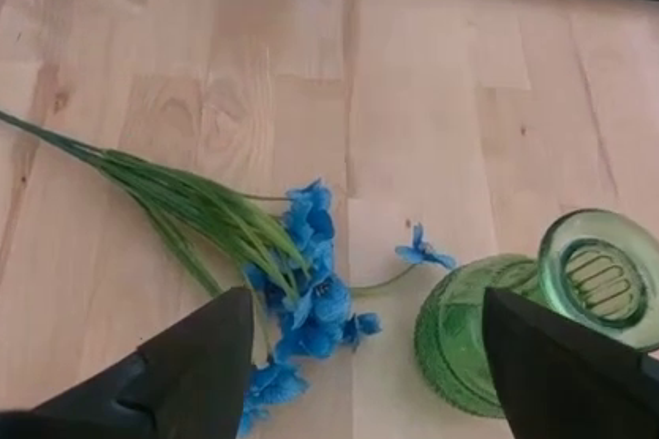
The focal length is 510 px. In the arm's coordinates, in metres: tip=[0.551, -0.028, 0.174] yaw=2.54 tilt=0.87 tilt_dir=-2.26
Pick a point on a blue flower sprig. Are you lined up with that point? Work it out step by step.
Blue flower sprig: at (321, 324)
Where the gripper would land if it went straight down: (308, 421)
Gap right in the picture ≈ 0.001 m
Gap up in the picture ≈ 0.032 m
Picture right, in the arm's axes = (cos(yaw), sin(yaw)) = (cos(2.54), sin(2.54)) = (-0.824, 0.566)
Picture up, in the arm's axes = (-sin(yaw), cos(yaw)) = (-0.566, -0.824)
Move = gap right × picture right + gap up × picture up = 0.001 × (-0.824, 0.566) + 0.032 × (-0.566, -0.824) = (-0.019, -0.026) m
New position = tip + move = (0.551, -0.028) + (-0.019, -0.026) = (0.532, -0.054) m
Length of the move = √((-0.019)² + (-0.026)²) = 0.032 m
Lined up (within 0.02 m)? 0.032 ≥ 0.02, so no
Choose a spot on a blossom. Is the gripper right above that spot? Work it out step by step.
Blossom: at (419, 253)
Where the gripper would land if it went straight down: (308, 421)
Gap right in the picture ≈ 0.059 m
Gap up in the picture ≈ 0.088 m
Picture right, in the arm's axes = (cos(yaw), sin(yaw)) = (cos(2.54), sin(2.54)) = (-0.824, 0.566)
Picture up, in the arm's axes = (-sin(yaw), cos(yaw)) = (-0.566, -0.824)
Move = gap right × picture right + gap up × picture up = 0.059 × (-0.824, 0.566) + 0.088 × (-0.566, -0.824) = (-0.098, -0.039) m
New position = tip + move = (0.551, -0.028) + (-0.098, -0.039) = (0.453, -0.067) m
Length of the move = √((-0.098)² + (-0.039)²) = 0.105 m
Lined up (within 0.02 m)? 0.105 ≥ 0.02, so no
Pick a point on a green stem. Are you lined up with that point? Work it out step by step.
Green stem: at (370, 291)
Where the gripper would land if it went straight down: (308, 421)
Gap right in the picture ≈ 0.034 m
Gap up in the picture ≈ 0.071 m
Picture right, in the arm's axes = (cos(yaw), sin(yaw)) = (cos(2.54), sin(2.54)) = (-0.824, 0.566)
Picture up, in the arm's axes = (-sin(yaw), cos(yaw)) = (-0.566, -0.824)
Move = gap right × picture right + gap up × picture up = 0.034 × (-0.824, 0.566) + 0.071 × (-0.566, -0.824) = (-0.068, -0.039) m
New position = tip + move = (0.551, -0.028) + (-0.068, -0.039) = (0.483, -0.067) m
Length of the move = √((-0.068)² + (-0.039)²) = 0.078 m
Lined up (within 0.02 m)? 0.078 ≥ 0.02, so no
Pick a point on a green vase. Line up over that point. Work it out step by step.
Green vase: at (601, 277)
Where the gripper would land if it went straight down: (308, 421)
Gap right in the picture ≈ 0.087 m
Gap up in the picture ≈ 0.029 m
Picture right, in the arm's axes = (cos(yaw), sin(yaw)) = (cos(2.54), sin(2.54)) = (-0.824, 0.566)
Picture up, in the arm's axes = (-sin(yaw), cos(yaw)) = (-0.566, -0.824)
Move = gap right × picture right + gap up × picture up = 0.087 × (-0.824, 0.566) + 0.029 × (-0.566, -0.824) = (-0.088, 0.025) m
New position = tip + move = (0.551, -0.028) + (-0.088, 0.025) = (0.463, -0.003) m
Length of the move = √((-0.088)² + 0.025²) = 0.091 m
Already lined up (within 0.02 m)? 0.091 ≥ 0.02, so no
